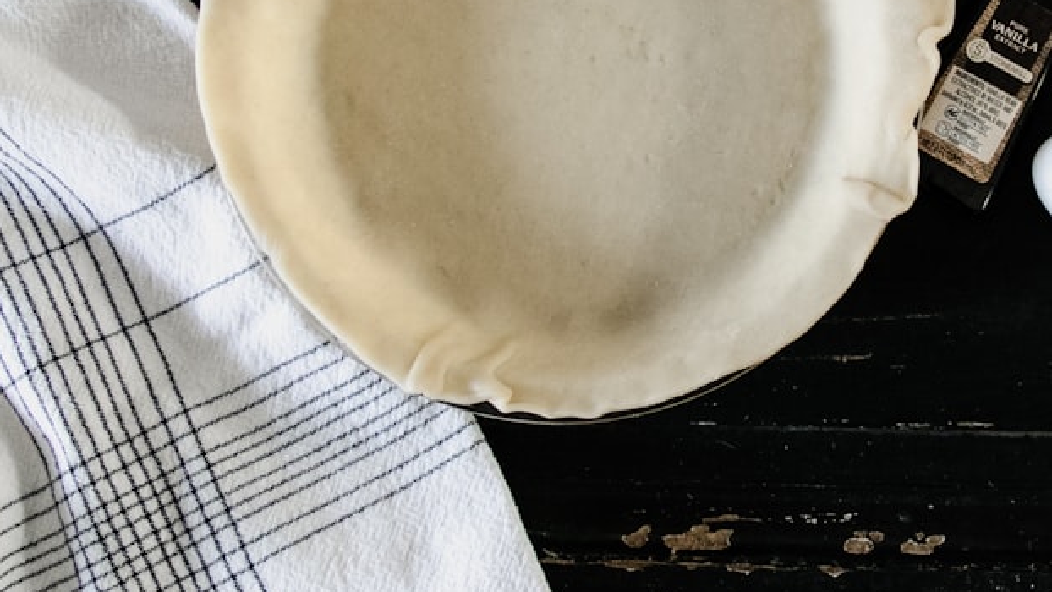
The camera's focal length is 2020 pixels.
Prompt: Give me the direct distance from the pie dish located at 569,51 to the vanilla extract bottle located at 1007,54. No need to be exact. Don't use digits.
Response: fourteen centimetres

